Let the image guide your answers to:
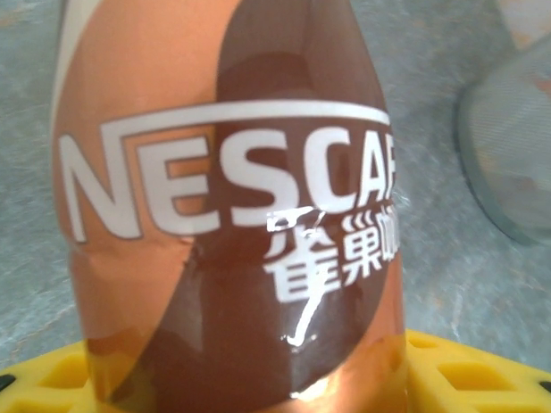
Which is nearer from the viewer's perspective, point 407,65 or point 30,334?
point 30,334

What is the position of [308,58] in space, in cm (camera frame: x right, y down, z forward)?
(0.5, -2.3, 5.5)

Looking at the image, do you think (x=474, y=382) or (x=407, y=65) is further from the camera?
(x=407, y=65)

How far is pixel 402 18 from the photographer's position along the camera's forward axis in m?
0.388

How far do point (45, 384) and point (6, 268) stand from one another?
5.84 inches

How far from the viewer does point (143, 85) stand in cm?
5.0

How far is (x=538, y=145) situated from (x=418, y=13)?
204 millimetres

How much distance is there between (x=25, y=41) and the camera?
20.4cm

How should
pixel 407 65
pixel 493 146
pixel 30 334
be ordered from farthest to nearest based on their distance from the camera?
pixel 407 65 → pixel 493 146 → pixel 30 334

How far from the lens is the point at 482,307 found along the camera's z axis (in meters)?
0.339

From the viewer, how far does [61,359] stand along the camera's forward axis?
6.9 centimetres

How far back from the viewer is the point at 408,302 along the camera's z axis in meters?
0.296

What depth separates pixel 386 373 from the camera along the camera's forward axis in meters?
0.061

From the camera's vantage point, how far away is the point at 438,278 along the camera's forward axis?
1.047 ft

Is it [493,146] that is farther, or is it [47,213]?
[493,146]

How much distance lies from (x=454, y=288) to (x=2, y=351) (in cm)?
34.0

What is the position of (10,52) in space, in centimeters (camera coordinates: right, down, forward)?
(-15.3, -8.9, 19.9)

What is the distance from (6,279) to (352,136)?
19.5 cm

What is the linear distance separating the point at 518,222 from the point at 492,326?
11.1 centimetres

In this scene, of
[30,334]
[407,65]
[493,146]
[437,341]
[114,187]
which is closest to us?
[114,187]

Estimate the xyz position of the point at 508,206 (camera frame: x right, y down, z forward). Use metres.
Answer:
(0.238, 0.000, 0.359)

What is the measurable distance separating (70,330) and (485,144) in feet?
1.266

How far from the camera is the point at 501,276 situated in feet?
1.192
